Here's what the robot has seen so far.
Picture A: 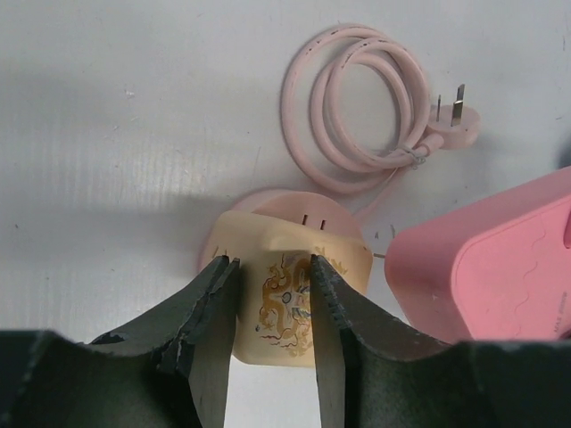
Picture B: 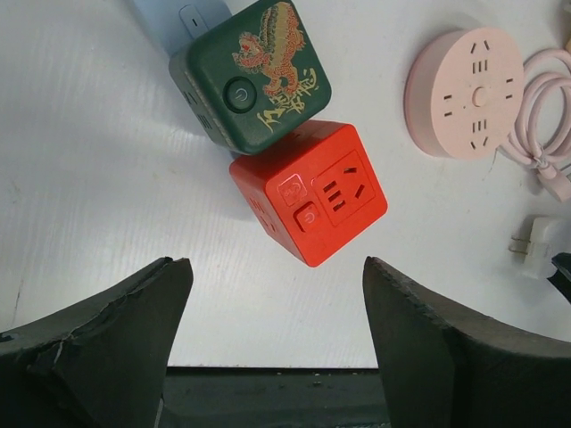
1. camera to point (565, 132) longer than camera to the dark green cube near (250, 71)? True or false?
True
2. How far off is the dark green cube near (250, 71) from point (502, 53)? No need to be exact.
~10 inches
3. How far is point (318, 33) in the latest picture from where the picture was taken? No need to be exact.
11 inches, roughly.
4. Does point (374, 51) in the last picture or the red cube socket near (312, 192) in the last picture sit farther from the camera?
Point (374, 51) in the last picture is deeper.
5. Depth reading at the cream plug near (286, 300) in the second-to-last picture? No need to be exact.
5 inches from the camera.
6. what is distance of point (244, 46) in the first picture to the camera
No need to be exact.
Roughly 8 inches.
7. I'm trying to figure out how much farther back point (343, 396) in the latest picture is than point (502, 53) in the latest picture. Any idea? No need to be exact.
Point (343, 396) in the latest picture sits 2 inches further back.
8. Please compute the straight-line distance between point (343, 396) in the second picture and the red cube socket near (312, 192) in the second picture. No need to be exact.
The distance is about 10 inches.
